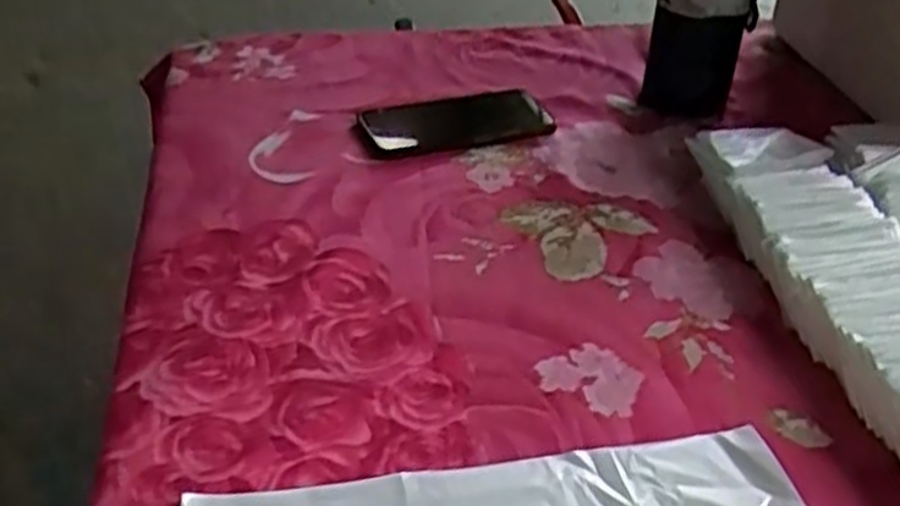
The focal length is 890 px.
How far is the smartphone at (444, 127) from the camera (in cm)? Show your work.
Opposite edges: (363, 137), (548, 112)
Real size across the line of sight ≈ 16.0 cm
Size in pixels = √((548 - 363)² + (137 - 112)²) = 187 px
Distance = focal length × real size / size in pixels = 890 × 16.0 / 187 = 76.1 cm
